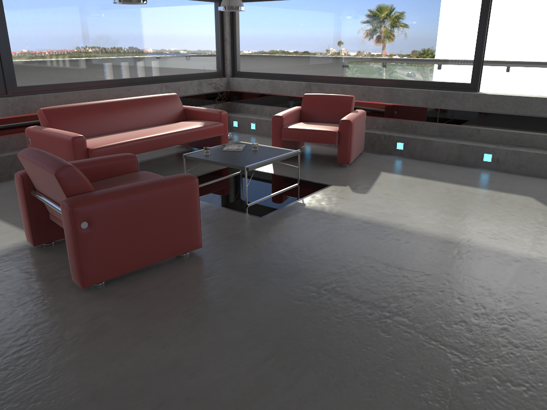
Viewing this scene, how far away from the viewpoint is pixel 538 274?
11.9ft

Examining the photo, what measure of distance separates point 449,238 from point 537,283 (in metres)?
0.90

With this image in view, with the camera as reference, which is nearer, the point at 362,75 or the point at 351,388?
the point at 351,388

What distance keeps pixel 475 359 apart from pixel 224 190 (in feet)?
11.7

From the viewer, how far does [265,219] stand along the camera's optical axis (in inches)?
185

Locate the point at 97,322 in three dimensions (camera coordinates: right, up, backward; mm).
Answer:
(-1107, -741, -2980)

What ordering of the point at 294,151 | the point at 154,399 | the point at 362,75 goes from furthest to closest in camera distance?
the point at 362,75, the point at 294,151, the point at 154,399

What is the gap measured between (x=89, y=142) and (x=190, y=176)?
8.25 feet

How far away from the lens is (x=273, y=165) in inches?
265

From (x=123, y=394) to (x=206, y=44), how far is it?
7.71 meters

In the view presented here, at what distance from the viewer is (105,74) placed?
7.37 meters

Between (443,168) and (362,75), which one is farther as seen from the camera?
(362,75)

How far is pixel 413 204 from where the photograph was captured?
5.14 meters

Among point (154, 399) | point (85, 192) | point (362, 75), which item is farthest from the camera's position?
point (362, 75)

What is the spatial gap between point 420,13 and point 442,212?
3717mm

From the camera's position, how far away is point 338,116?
716 centimetres

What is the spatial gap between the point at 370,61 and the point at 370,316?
5703 mm

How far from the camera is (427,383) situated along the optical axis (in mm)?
2462

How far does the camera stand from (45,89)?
6.61 metres

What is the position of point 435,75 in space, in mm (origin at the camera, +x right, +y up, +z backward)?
(2467, 1979, -7208)

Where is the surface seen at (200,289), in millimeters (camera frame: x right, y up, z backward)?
(-521, -601, -3385)

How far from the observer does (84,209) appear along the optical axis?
315 centimetres

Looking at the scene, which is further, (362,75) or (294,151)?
(362,75)
